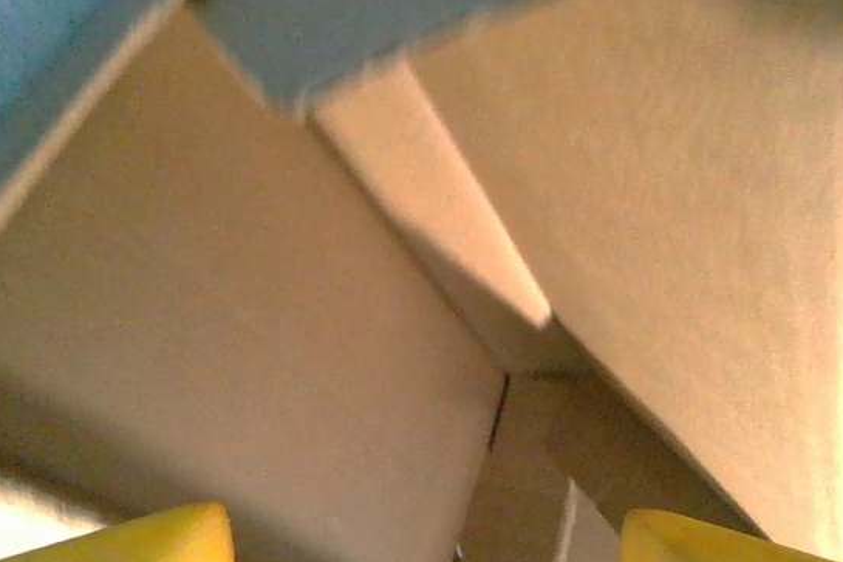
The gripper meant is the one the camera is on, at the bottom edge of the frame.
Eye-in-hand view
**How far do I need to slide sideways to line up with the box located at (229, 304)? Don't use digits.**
Left by seven centimetres

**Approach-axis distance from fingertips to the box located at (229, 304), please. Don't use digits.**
Twelve centimetres

